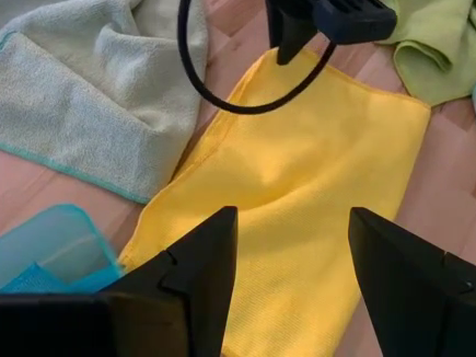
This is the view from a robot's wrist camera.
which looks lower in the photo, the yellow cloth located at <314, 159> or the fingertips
The fingertips
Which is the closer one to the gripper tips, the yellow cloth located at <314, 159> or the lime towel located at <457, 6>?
The yellow cloth
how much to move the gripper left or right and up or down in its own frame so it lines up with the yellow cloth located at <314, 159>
Right by 3.5 cm, then down by 5.8 cm
